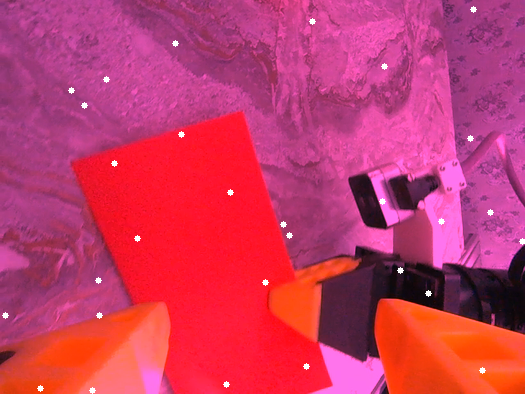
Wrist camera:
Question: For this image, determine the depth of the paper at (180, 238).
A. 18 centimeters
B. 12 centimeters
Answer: A

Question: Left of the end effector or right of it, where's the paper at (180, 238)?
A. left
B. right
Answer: A

